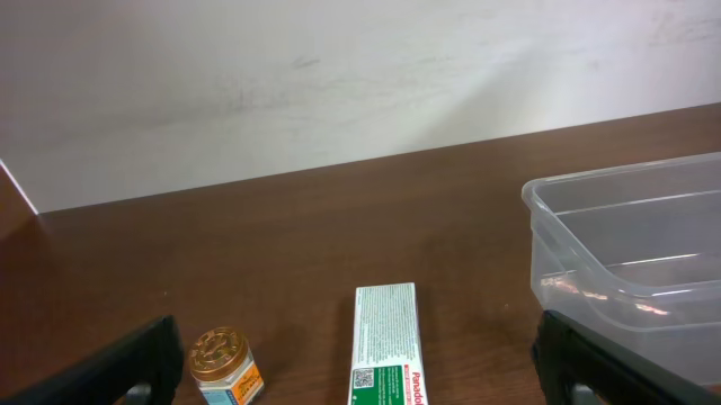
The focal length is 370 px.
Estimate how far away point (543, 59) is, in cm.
56.9
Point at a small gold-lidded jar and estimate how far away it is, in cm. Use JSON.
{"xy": [223, 369], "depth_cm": 23.8}
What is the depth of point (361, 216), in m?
0.47
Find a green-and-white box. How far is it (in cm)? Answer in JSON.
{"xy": [386, 369], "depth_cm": 24.4}
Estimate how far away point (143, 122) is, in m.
0.58
